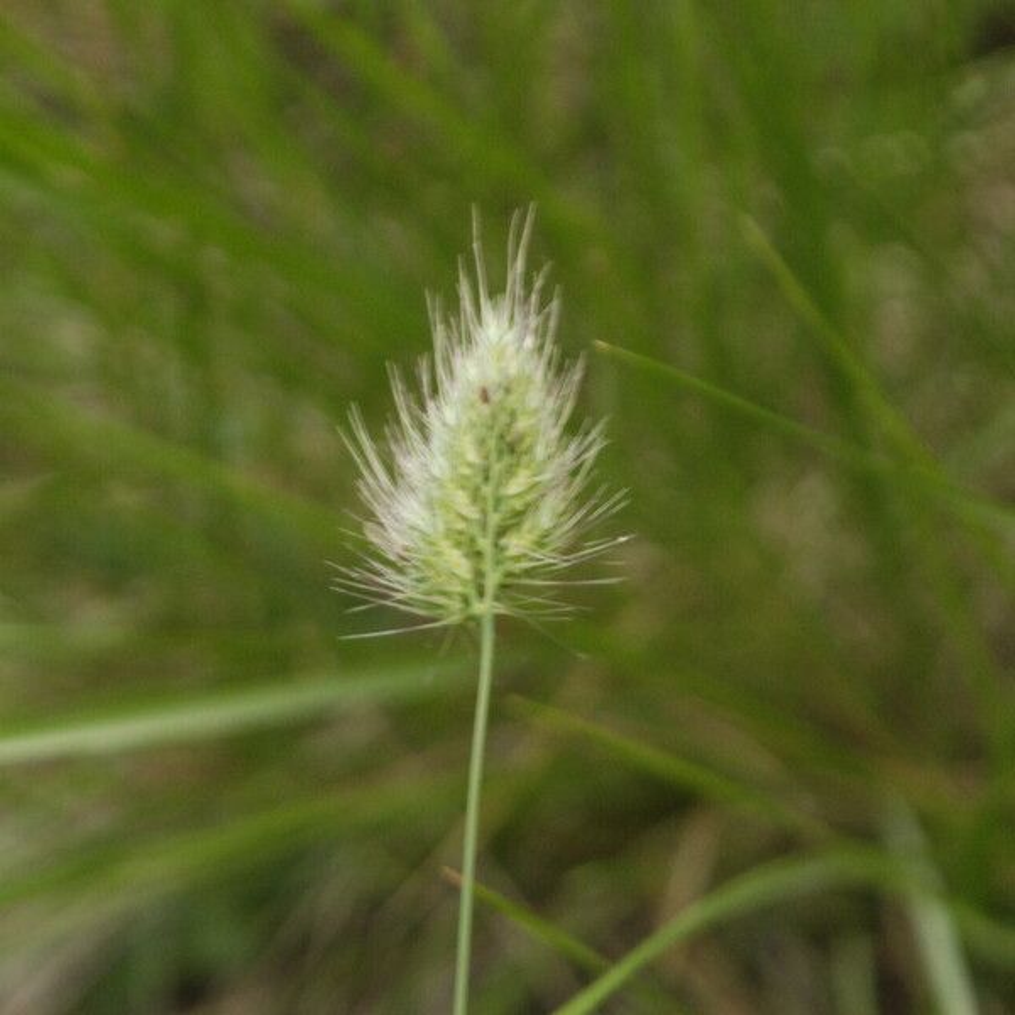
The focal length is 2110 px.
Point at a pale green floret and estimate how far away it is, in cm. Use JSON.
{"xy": [481, 464], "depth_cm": 19.5}
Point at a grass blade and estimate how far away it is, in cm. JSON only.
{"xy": [724, 910], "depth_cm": 24.1}
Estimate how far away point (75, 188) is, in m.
0.248
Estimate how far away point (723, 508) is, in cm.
30.2
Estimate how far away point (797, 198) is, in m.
0.252
